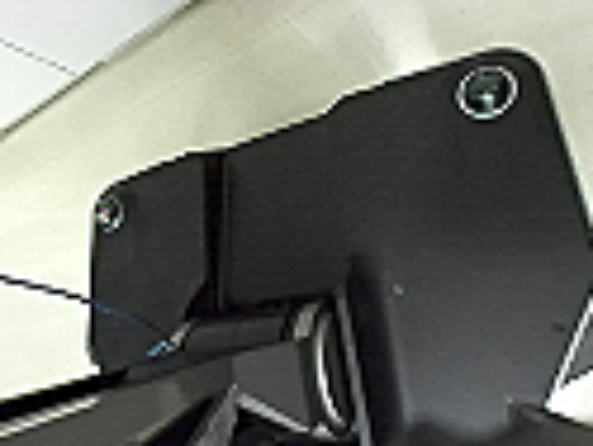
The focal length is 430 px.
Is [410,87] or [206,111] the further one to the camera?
[206,111]

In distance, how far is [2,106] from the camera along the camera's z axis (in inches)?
41.51

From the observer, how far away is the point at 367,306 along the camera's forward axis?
0.432m

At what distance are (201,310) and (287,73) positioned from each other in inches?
20.70

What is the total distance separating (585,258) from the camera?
1.207ft

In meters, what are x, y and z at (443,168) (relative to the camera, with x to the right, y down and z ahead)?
(0.149, -0.055, 0.431)

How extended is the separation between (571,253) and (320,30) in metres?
0.640

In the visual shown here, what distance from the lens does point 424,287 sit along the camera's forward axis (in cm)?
41.8

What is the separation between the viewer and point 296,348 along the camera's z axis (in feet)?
1.203

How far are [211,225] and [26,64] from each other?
0.685 metres

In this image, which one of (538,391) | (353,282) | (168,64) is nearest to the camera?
(538,391)

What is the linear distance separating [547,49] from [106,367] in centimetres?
81.0

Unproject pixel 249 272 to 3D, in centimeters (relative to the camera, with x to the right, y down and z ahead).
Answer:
(-6.1, 6.5, 55.8)

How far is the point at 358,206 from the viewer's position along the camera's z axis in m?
0.458

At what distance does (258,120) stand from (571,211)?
2.042ft

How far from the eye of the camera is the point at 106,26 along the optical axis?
34.74 inches

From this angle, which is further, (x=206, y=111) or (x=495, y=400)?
(x=206, y=111)

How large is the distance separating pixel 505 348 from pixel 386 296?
114mm

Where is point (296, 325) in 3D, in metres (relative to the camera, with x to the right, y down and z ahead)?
(0.000, 0.092, 0.387)

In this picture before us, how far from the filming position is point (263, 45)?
88.5 centimetres

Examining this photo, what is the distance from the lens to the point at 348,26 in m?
0.808

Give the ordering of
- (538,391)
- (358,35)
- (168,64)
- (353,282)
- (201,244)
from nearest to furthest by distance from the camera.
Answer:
(538,391) < (353,282) < (201,244) < (358,35) < (168,64)

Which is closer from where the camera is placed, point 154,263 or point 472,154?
point 472,154
